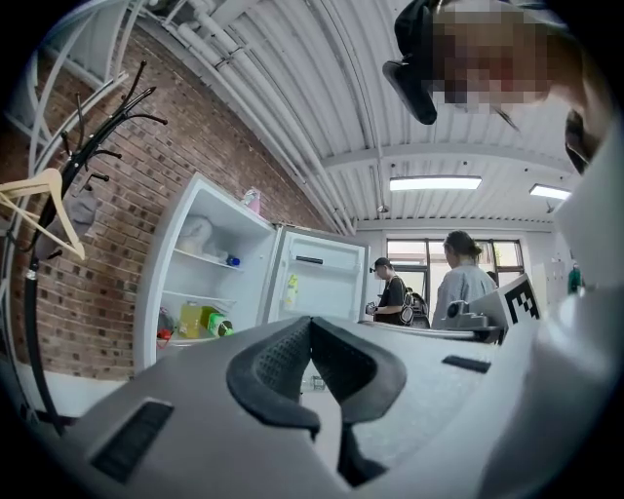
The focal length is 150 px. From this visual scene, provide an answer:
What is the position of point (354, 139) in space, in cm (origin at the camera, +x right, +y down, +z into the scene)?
(51.8, -131.6, 152.3)

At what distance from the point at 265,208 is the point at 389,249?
3078 millimetres

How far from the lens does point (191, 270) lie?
2.396 feet

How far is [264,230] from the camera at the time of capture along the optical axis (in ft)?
2.454

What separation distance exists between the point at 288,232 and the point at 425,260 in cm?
359.7

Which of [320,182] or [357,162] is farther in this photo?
[320,182]

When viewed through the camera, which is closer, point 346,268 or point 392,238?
point 346,268

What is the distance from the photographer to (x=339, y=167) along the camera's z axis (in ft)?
5.796

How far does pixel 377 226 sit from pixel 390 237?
466 millimetres

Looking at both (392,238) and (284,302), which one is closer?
(284,302)

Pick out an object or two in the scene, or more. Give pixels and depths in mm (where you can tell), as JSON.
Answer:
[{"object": "coat rack", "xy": [30, 330]}, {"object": "ribbed ceiling", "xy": [322, 88]}, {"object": "strip light", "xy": [435, 182], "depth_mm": 1344}, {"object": "brick wall", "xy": [107, 253]}]

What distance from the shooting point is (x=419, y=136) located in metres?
1.255

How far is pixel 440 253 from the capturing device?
2884 millimetres

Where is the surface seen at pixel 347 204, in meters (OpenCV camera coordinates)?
(0.712, -0.869, 2.826)

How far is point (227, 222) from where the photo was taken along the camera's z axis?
69.3 centimetres

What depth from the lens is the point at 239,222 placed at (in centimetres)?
68.6

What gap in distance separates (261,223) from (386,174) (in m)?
2.075

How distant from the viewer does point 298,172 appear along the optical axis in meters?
1.704
